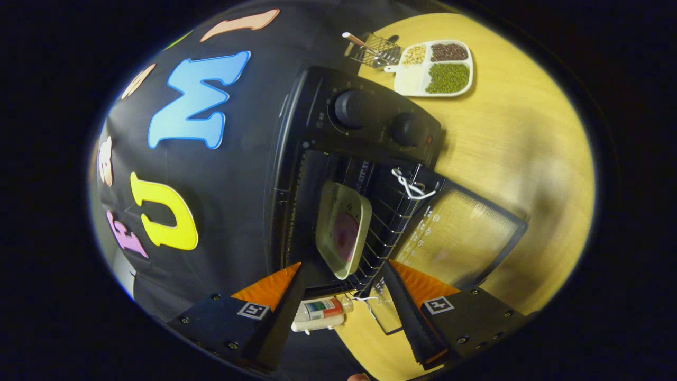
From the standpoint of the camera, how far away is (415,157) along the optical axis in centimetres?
17.4

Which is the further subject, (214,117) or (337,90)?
(214,117)

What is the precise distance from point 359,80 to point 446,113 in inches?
5.67

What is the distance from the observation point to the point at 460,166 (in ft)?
0.537

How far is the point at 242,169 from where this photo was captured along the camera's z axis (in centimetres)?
38.9

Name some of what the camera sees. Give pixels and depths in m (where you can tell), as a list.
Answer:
- wire basket [375, 51]
- bottle [320, 308]: 0.298 m
- black electric oven [370, 119]: 0.121 m
- cream plate [344, 225]

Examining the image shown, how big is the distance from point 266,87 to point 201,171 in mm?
304

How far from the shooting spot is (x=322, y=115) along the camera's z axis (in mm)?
113

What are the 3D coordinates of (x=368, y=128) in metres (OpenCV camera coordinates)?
(0.024, -0.063, 0.131)

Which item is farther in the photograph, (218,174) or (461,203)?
(218,174)

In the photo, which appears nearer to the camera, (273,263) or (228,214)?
(273,263)

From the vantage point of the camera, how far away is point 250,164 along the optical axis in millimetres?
390

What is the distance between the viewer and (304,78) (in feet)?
0.304

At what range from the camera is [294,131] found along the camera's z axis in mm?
112

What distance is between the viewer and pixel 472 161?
0.147m

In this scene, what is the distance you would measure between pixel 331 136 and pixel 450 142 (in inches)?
6.17

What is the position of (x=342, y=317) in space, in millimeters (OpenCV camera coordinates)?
(7, 380, 342)

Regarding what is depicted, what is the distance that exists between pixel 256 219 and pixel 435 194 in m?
0.499
